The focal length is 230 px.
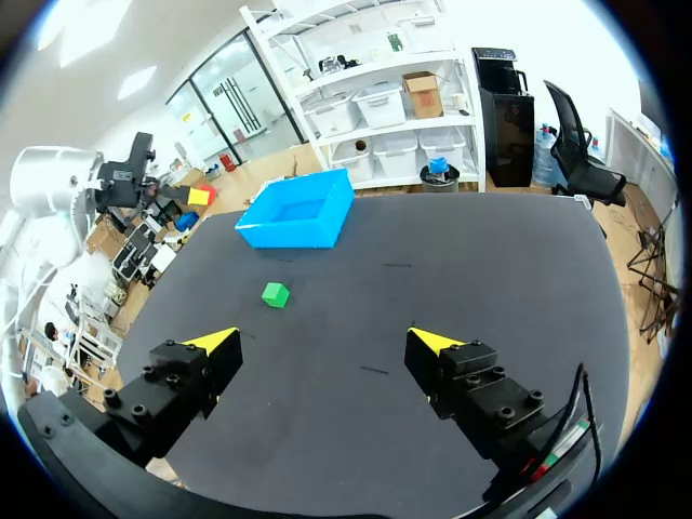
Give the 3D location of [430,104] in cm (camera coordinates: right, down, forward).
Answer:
(55.5, -84.4, 101.5)

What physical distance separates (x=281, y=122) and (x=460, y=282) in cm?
374.3

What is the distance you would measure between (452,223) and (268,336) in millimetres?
356

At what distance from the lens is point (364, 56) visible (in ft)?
3.700

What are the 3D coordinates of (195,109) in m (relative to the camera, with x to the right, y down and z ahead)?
(-2.563, -2.654, 3.052)

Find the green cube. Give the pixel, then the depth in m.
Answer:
(276, 292), 0.356 m

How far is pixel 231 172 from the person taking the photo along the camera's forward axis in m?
3.782

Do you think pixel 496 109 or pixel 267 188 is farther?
pixel 496 109

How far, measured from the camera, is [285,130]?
3.279 metres

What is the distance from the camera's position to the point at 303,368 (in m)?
0.281

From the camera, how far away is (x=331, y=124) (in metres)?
1.315

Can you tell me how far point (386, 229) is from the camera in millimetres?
398

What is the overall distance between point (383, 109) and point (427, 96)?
0.907 feet

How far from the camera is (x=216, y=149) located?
12.208 feet

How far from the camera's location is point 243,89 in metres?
2.778

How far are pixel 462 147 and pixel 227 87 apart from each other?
3661mm

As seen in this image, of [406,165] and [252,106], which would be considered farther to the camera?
[252,106]

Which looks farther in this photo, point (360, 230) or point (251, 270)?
point (251, 270)
